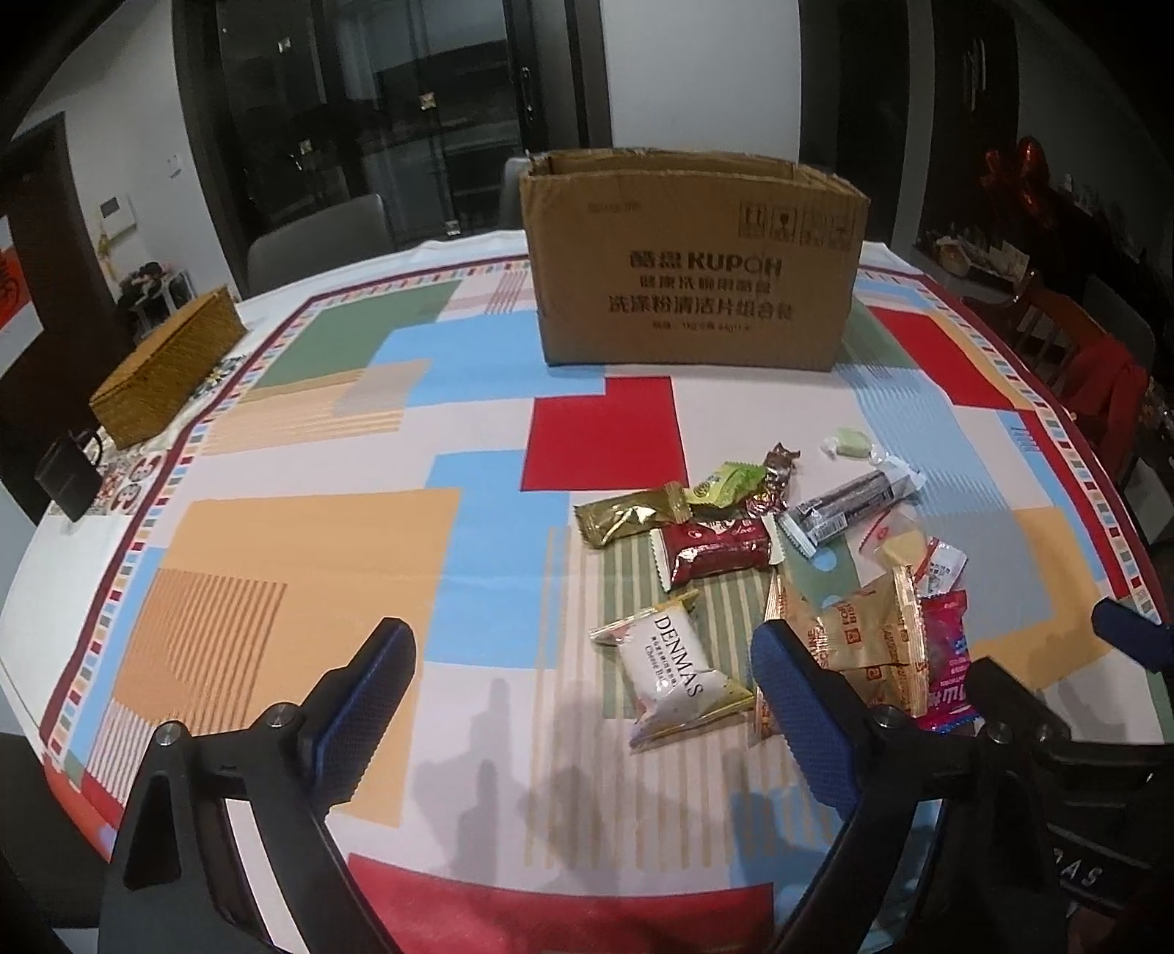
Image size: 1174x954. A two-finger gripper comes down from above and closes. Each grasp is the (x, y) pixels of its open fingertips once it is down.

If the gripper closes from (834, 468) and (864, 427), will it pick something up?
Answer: Yes

